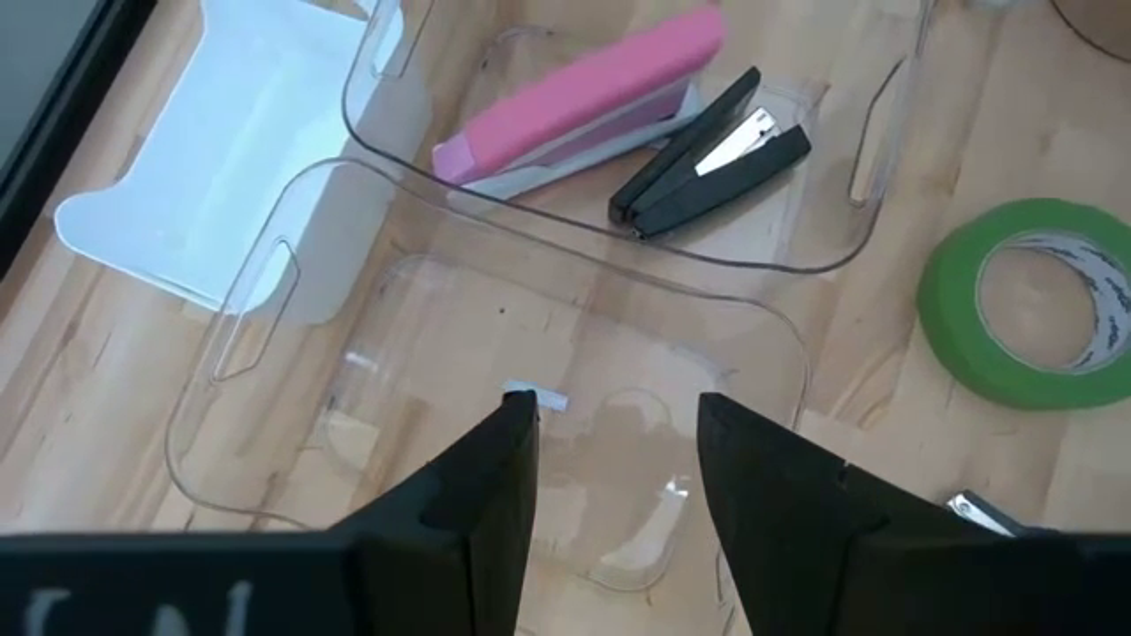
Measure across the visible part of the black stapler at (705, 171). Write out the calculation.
Real span ≈ 5.4 cm
Edge pixels: (676, 135), (729, 201)
Span in pixels = √((729 − 676)² + (201 − 135)²) = 85 px
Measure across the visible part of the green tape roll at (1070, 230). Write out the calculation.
Real span ≈ 12.0 cm
Edge pixels: (1024, 200), (1024, 408)
Span in pixels = 408 − 200 = 208 px
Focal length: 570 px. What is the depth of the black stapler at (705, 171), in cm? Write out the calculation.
Depth = focal length × real span / span in pixels = 570 × 5.4 / 85 = 36.2 cm
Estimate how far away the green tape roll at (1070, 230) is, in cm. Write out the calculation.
Depth = focal length × real span / span in pixels = 570 × 12.0 / 208 = 32.9 cm
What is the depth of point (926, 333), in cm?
33.7
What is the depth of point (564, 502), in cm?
33.9
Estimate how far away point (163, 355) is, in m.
0.375
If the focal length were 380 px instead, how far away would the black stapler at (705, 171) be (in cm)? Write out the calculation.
Depth = focal length × real span / span in pixels = 380 × 5.4 / 85 = 24.1 cm
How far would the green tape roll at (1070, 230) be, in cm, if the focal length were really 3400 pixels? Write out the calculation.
Depth = focal length × real span / span in pixels = 3400 × 12.0 / 208 = 196.2 cm
